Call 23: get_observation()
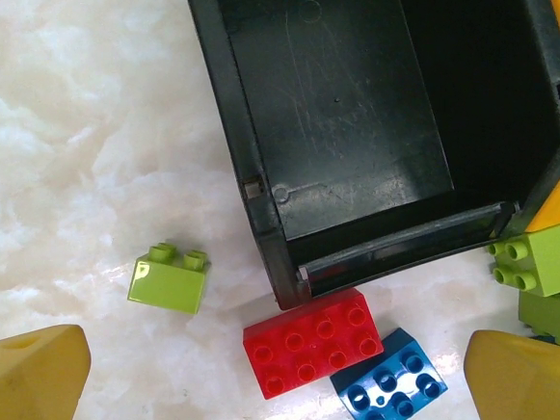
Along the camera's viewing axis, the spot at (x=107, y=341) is 19.6 centimetres out.
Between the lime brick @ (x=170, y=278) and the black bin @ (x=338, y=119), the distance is 11.7 centimetres.
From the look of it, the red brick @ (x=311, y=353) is 18.4 centimetres from the camera.
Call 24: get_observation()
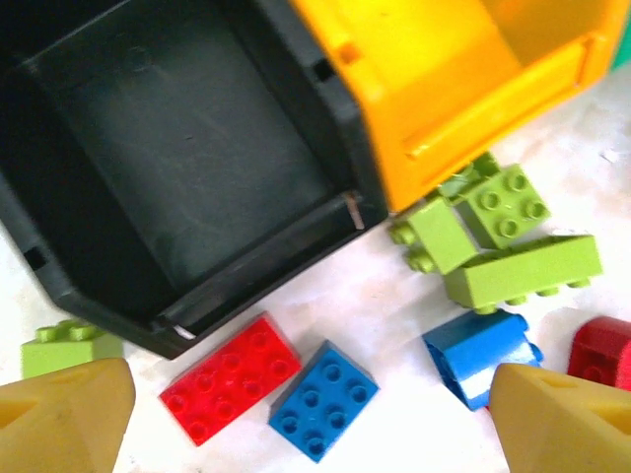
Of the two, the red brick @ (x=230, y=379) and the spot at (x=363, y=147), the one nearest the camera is the spot at (x=363, y=147).
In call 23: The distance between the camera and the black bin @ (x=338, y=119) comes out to 20.1 centimetres.
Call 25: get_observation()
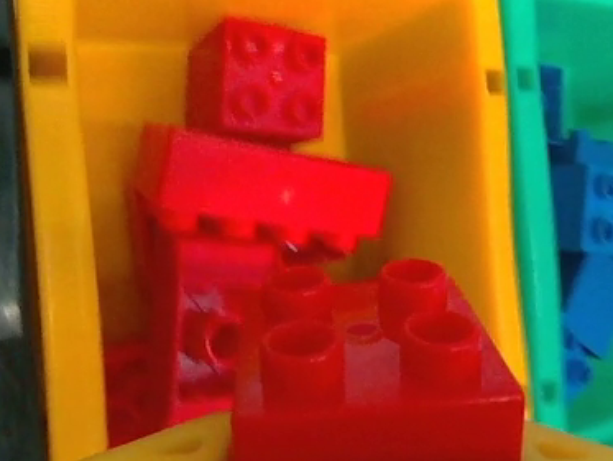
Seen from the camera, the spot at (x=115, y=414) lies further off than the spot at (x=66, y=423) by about 5.4 centimetres.
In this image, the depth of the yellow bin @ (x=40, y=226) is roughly 12.6 centimetres.
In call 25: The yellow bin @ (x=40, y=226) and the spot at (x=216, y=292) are 5.6 centimetres apart.
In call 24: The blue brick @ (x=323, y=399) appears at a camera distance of 18.6 centimetres.
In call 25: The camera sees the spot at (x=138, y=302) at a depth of 20.7 centimetres.
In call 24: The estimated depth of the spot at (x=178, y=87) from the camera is 20.2 centimetres.
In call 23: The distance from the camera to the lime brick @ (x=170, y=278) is 16.7 centimetres.
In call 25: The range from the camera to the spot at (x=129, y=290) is 20.6 centimetres.
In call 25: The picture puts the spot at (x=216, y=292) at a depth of 17.2 centimetres.
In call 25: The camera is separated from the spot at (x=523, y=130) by 17.6 centimetres.
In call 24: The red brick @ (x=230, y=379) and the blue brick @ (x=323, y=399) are 4.6 centimetres apart.
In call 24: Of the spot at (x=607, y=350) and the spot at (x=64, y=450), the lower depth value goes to the spot at (x=64, y=450).
